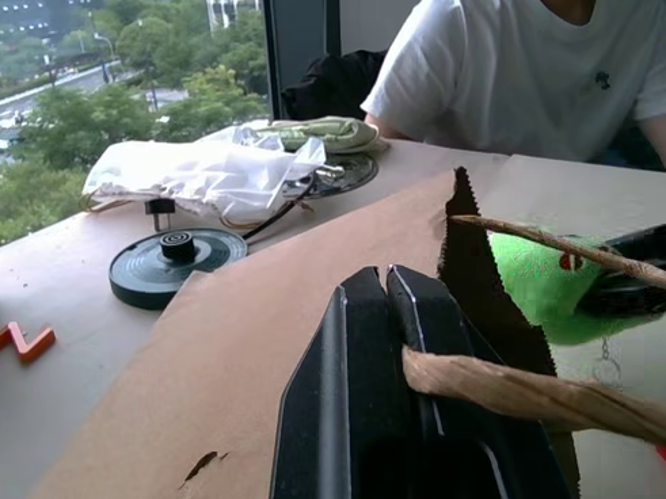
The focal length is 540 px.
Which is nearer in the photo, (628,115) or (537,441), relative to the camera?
(537,441)

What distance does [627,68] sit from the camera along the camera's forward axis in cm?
81.0

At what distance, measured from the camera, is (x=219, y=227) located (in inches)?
19.71

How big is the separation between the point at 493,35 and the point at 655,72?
0.263 m

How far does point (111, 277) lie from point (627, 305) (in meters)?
0.362

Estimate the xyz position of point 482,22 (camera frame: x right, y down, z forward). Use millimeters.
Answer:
(218, -333, 786)

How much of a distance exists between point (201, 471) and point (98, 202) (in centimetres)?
50.6

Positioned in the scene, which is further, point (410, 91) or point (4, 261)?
point (410, 91)

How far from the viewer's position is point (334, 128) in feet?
2.270

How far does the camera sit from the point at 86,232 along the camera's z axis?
0.516 m

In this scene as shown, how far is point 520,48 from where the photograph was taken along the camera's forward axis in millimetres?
792

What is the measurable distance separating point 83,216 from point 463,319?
0.546m

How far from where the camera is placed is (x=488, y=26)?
2.579 ft

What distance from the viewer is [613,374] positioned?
1.037 feet

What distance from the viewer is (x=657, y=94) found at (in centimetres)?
80.9

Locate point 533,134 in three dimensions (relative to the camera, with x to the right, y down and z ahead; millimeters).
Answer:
(318, -181, 846)

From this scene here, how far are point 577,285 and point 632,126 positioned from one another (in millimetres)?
752

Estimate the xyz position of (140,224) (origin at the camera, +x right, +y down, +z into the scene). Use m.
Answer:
(-0.187, -0.024, 0.521)

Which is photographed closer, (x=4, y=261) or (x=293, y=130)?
(x=4, y=261)

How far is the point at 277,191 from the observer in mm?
520

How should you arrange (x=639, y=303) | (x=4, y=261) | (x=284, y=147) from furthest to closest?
(x=284, y=147) > (x=4, y=261) > (x=639, y=303)

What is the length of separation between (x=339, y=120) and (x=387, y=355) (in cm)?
66.3

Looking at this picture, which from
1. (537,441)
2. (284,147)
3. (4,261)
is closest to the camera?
(537,441)
